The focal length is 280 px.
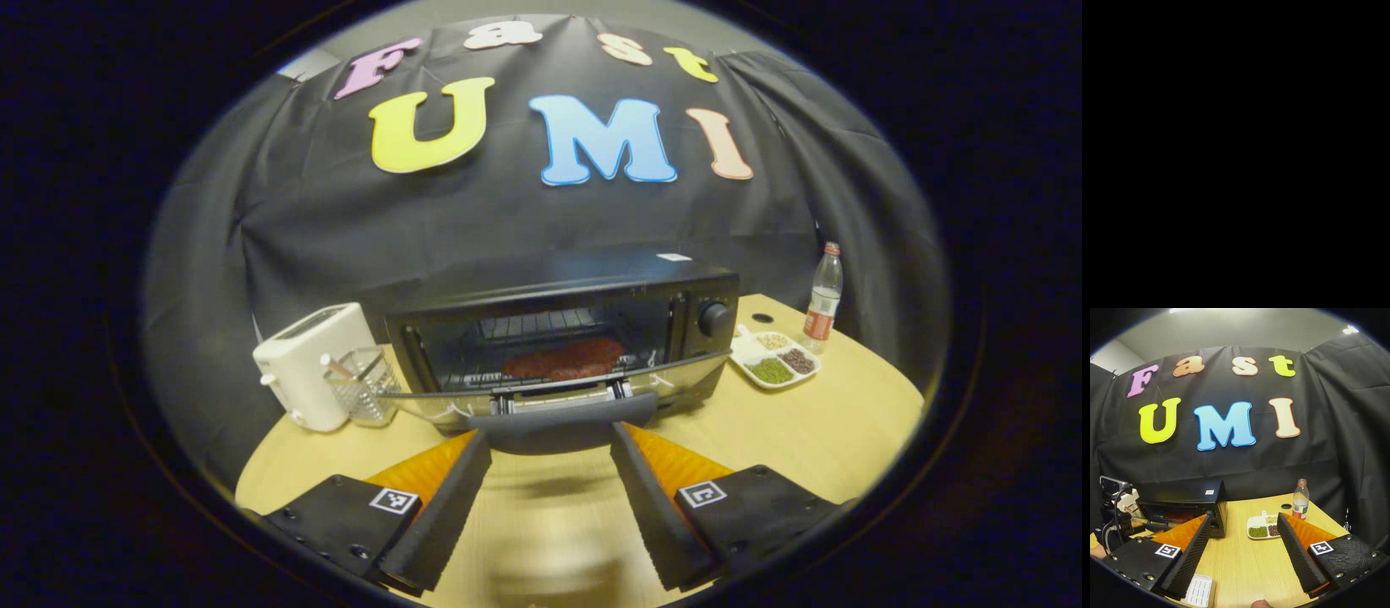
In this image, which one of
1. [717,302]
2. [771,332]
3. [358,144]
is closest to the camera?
[717,302]

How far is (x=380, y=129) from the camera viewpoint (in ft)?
1.592

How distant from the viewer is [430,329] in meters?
0.288

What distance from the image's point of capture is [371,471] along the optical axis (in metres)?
0.238

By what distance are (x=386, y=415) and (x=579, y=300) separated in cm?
35.5

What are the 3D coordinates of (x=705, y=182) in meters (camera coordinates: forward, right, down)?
(0.587, 0.467, -0.406)

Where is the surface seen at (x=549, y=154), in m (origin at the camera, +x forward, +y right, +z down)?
(0.557, 0.019, -0.418)

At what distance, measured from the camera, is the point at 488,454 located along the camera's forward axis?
0.139m

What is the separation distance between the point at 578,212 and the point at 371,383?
578 millimetres

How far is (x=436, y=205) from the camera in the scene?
56.7 centimetres

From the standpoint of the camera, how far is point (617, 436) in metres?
0.130

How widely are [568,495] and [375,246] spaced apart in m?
0.695

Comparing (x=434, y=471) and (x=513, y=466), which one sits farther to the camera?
(x=513, y=466)

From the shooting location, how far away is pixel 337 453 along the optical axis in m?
0.262

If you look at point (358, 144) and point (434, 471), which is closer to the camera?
point (434, 471)

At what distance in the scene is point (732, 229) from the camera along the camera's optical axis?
2.016ft

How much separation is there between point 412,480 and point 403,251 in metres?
0.628

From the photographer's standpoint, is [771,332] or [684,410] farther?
[771,332]

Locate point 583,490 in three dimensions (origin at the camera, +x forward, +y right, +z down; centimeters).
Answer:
(21.4, 4.2, 21.2)

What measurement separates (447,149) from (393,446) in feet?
2.312

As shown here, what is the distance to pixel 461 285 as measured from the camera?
0.315 m

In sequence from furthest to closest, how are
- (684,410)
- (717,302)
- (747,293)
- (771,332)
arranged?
(747,293) → (771,332) → (684,410) → (717,302)

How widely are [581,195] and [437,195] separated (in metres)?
0.343
